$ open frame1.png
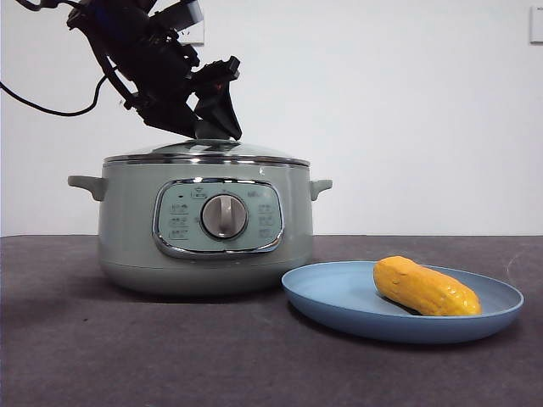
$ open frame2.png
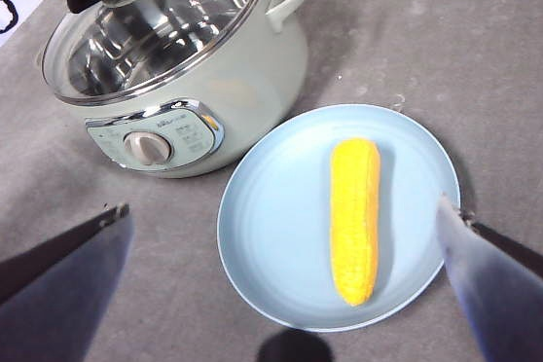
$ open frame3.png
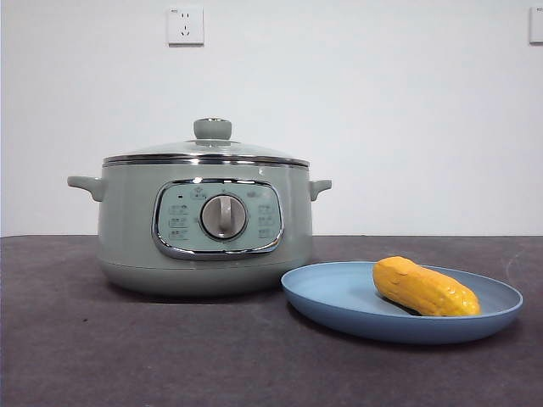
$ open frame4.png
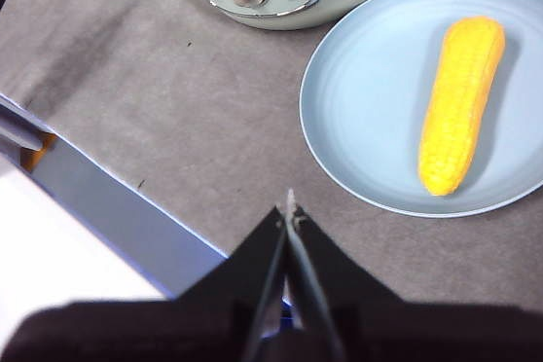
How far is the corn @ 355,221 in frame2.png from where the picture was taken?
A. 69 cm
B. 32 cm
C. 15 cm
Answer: B. 32 cm
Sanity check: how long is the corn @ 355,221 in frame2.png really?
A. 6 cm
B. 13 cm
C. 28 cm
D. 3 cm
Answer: B. 13 cm
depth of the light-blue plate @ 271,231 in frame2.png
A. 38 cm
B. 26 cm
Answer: A. 38 cm
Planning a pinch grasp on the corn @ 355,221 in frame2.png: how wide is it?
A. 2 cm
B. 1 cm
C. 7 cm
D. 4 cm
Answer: D. 4 cm
